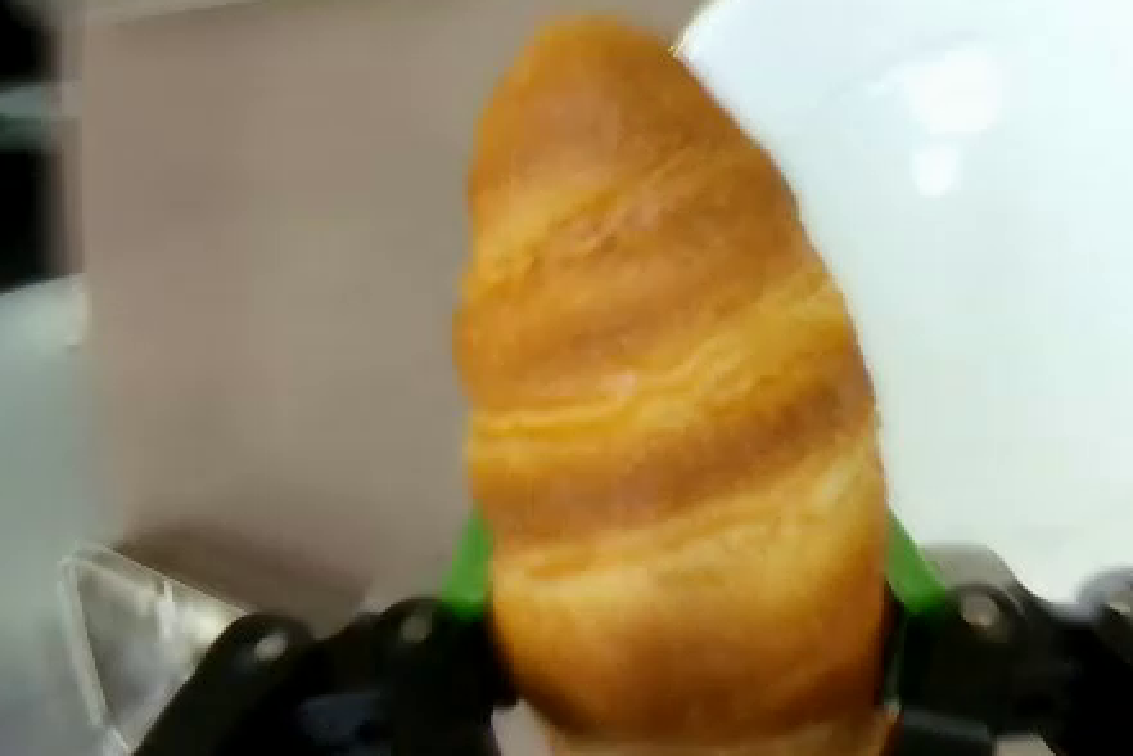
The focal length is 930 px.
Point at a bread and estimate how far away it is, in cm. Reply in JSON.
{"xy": [676, 477], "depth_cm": 9.5}
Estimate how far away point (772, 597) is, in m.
0.095
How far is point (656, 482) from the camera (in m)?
0.095
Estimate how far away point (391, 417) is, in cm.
32.3
